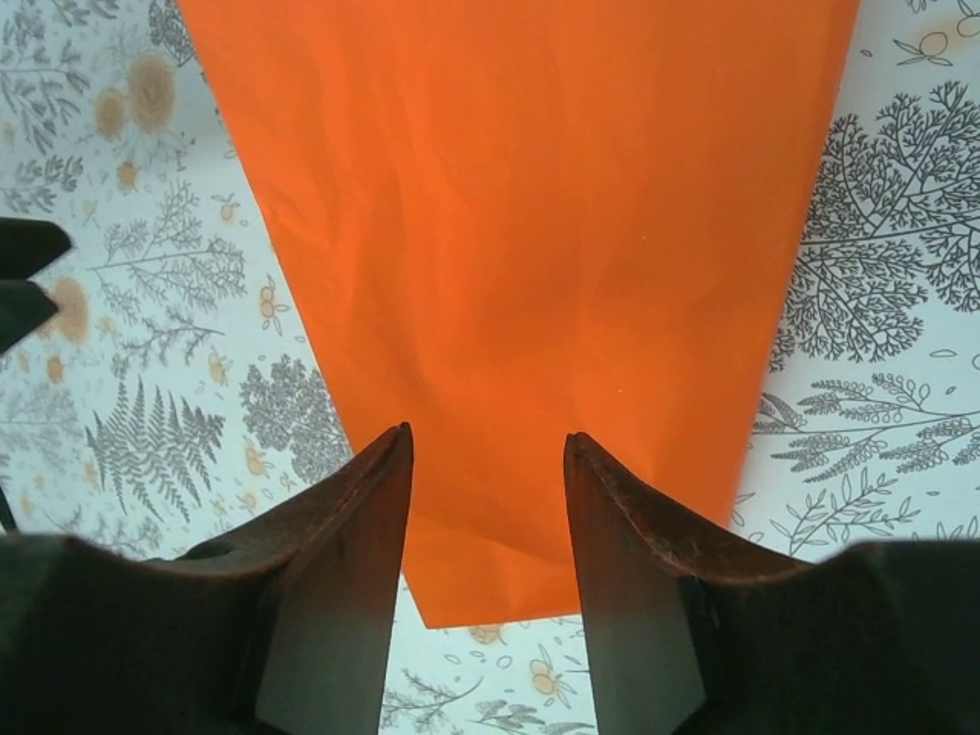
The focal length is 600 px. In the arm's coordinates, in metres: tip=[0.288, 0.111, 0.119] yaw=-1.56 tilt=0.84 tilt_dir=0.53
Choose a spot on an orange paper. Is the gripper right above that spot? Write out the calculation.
Orange paper: at (532, 202)
Spot straight below the gripper: (550, 410)
Gap right in the image ≈ -0.006 m
Gap up in the image ≈ 0.061 m
Image right, in the arm's axes = (cos(yaw), sin(yaw)) = (cos(-1.56), sin(-1.56)) = (0.011, -1.000)
Image up, in the arm's axes = (-sin(yaw), cos(yaw)) = (1.000, 0.011)
Move = gap right · image right + gap up · image up = -0.006 · (0.011, -1.000) + 0.061 · (1.000, 0.011) = (0.061, 0.007) m
Target = tip + move = (0.288, 0.111) + (0.061, 0.007) = (0.349, 0.118) m
Distance to move = √(0.061² + 0.007²) = 0.061 m
Lined up (within 0.02 m)? 0.061 ≥ 0.02, so no
